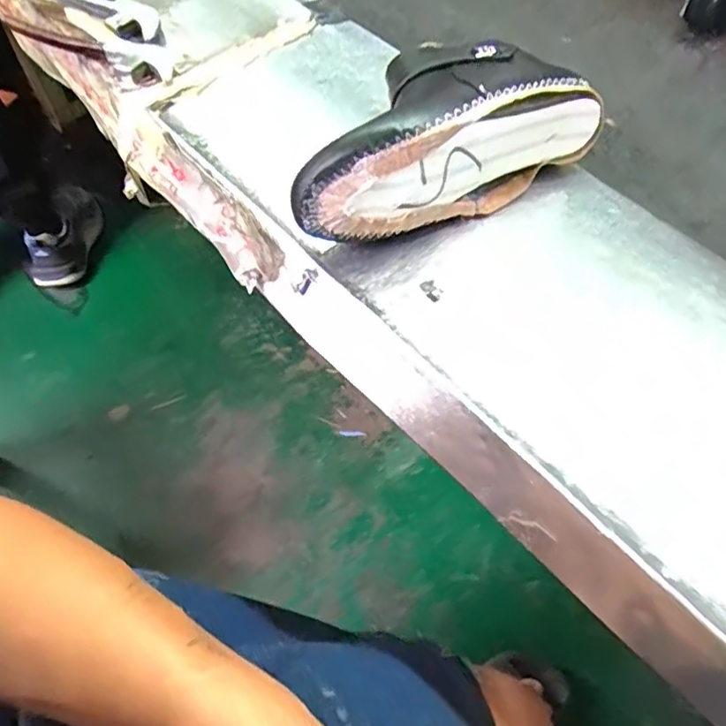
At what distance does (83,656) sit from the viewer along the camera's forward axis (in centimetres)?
29.3

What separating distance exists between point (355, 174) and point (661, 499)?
0.259m

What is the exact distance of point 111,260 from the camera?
4.083 feet

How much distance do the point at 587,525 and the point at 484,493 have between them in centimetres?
6.4

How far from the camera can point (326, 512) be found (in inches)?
39.98

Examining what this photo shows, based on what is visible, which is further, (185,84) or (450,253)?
(185,84)

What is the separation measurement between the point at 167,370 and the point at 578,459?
914 millimetres

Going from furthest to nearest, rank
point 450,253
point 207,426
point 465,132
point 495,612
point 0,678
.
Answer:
point 207,426 → point 495,612 → point 450,253 → point 465,132 → point 0,678

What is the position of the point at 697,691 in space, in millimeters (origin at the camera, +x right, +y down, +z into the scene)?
(192, 188, 358)

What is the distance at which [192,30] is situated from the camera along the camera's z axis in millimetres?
589

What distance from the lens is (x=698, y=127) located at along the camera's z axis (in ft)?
1.871

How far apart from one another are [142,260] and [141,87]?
2.515 feet

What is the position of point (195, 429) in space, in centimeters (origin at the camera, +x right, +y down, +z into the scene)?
(-28.9, 11.5, 107.6)

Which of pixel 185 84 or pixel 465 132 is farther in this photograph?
pixel 185 84

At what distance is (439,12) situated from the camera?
2.139 feet

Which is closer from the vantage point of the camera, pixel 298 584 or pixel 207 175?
pixel 207 175

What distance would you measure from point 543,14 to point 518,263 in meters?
0.382

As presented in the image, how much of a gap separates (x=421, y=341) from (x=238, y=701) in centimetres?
22.7

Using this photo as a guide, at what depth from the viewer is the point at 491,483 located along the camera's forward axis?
376 millimetres

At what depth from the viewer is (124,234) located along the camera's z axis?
4.303ft

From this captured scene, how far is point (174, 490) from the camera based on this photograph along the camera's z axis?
1021mm

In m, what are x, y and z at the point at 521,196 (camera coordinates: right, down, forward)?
(0.117, -0.123, 0.459)

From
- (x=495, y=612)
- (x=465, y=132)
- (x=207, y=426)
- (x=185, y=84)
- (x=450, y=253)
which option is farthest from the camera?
(x=207, y=426)
